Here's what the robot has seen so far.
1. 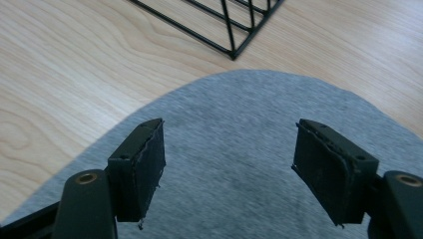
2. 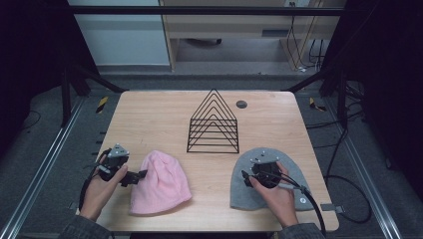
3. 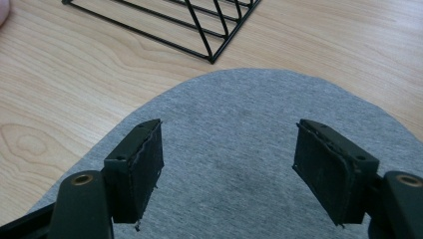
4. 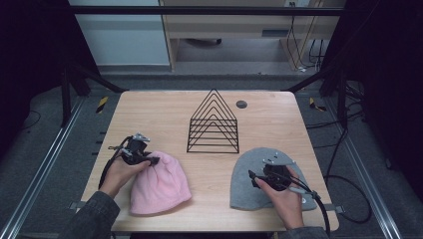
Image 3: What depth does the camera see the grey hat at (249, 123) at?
16.0 centimeters.

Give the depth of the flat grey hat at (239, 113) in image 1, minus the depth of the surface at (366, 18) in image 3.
-9.2 centimeters.

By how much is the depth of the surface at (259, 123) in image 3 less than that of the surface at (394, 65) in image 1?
2.9 centimeters.

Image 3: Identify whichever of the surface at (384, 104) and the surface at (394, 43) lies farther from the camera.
The surface at (394, 43).

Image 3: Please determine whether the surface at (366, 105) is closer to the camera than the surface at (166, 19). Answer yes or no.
Yes.

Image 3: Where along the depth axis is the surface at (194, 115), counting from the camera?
16.2 centimeters.

